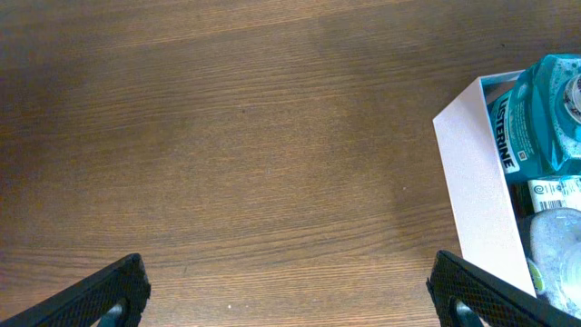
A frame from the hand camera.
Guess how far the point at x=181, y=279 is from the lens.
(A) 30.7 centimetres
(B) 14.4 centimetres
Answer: A
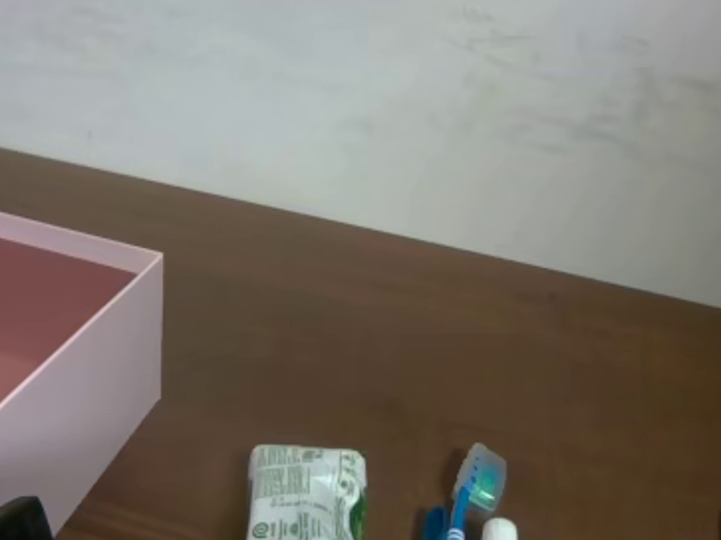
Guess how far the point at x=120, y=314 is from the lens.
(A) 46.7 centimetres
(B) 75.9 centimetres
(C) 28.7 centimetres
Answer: C
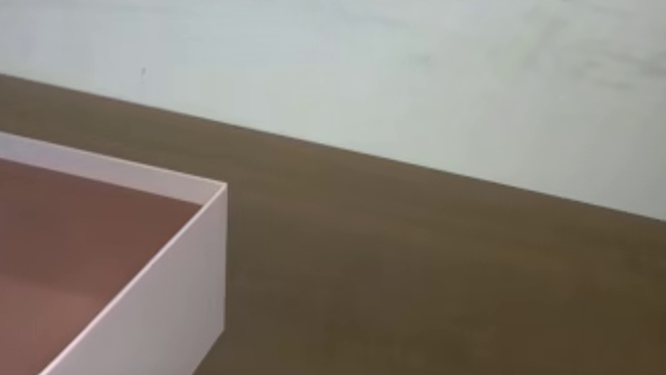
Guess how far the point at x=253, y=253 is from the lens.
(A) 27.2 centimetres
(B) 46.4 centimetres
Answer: B
